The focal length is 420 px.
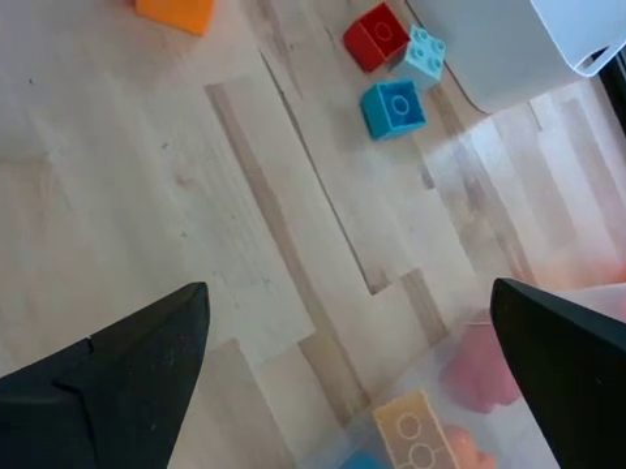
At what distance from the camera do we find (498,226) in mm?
327

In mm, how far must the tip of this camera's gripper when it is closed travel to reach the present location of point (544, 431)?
48

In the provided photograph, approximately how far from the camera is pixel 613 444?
2.72 inches

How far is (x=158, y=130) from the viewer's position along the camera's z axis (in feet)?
0.747

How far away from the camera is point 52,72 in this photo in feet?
0.690

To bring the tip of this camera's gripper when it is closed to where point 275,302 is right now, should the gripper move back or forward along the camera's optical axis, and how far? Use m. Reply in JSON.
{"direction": "forward", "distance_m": 0.131}

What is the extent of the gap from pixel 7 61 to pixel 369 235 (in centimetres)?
21.3

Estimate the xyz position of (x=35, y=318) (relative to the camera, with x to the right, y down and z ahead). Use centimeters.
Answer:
(-12.4, 3.8, 19.1)

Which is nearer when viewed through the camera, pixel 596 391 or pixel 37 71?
pixel 596 391

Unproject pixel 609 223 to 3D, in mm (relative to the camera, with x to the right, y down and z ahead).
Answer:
(281, -11, 392)

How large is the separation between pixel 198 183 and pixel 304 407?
137mm

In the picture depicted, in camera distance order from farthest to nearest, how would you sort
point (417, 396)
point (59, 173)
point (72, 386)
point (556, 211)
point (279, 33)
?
point (556, 211), point (279, 33), point (417, 396), point (59, 173), point (72, 386)

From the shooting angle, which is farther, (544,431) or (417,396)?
(417,396)

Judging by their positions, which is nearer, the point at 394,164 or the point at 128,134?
the point at 128,134

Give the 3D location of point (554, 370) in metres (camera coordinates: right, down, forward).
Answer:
(0.048, 0.027, 0.083)

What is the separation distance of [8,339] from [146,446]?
0.150 metres

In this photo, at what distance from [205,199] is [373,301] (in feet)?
0.392

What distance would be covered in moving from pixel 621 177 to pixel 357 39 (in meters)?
0.319

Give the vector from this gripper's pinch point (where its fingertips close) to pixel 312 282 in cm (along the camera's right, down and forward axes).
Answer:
(-1.3, 1.0, 14.2)

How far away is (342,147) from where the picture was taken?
0.276 meters

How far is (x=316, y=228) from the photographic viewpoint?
0.848ft

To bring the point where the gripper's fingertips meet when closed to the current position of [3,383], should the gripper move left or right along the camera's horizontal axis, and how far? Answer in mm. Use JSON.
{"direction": "left", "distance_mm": 57}

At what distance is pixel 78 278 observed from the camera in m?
0.201

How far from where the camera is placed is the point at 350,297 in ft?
0.854

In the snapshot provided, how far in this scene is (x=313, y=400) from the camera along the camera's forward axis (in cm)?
24.0

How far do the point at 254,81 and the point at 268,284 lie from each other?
12.3 cm

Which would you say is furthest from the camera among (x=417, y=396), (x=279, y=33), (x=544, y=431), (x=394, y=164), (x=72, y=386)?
(x=394, y=164)
